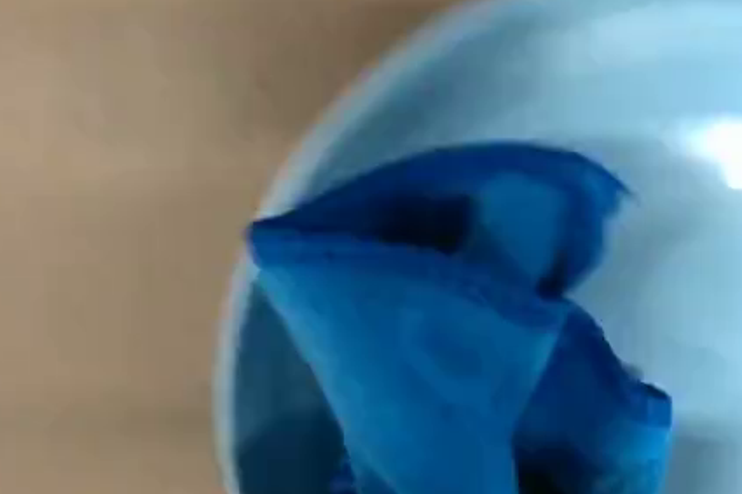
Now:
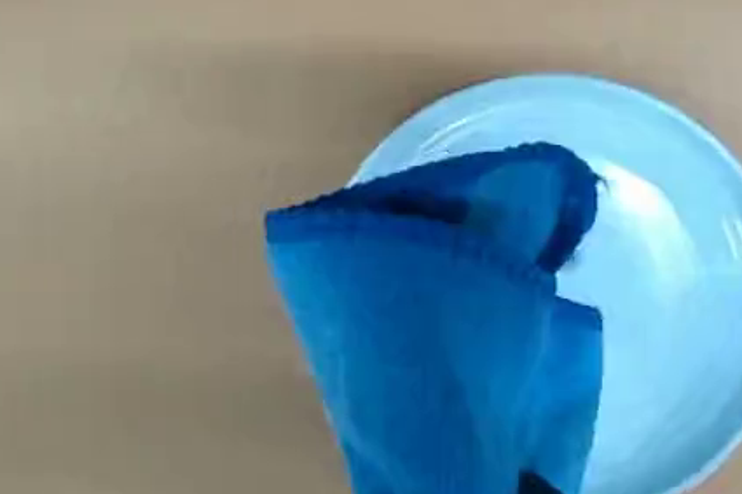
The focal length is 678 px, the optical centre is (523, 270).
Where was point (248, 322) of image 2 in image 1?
[126, 483]
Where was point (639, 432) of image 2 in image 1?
out of view
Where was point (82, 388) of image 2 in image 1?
out of view
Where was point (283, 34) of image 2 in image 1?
out of view
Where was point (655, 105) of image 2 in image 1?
out of view
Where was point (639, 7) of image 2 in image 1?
out of view
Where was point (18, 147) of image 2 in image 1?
out of view
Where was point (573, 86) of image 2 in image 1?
out of view
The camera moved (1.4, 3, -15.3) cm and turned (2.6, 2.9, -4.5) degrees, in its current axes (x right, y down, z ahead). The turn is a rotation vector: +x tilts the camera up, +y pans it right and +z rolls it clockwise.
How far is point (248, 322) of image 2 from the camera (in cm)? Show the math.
In image 1: (126, 483)
Lens distortion: small
With the camera's turn undone = (126, 483) rotated by (-2.6, -2.9, 4.5) degrees = (54, 490)
Parallax in x = 54 − 248 = -194 px
Pixels from centre = 54 − 523 = -469 px
Depth = (focal length × move right − pixels from centre × move ahead) ÷ parallax = (678 × 1.4 − (-469) × (-15.3)) ÷ (-194) = (949.2 − 7175.7) ÷ (-194) = -6226.5 ÷ (-194) = 32.1 cm
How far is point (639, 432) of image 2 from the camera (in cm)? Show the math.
In image 1: out of view, so can't triangulate
Estimated depth ≈ 31.0 cm
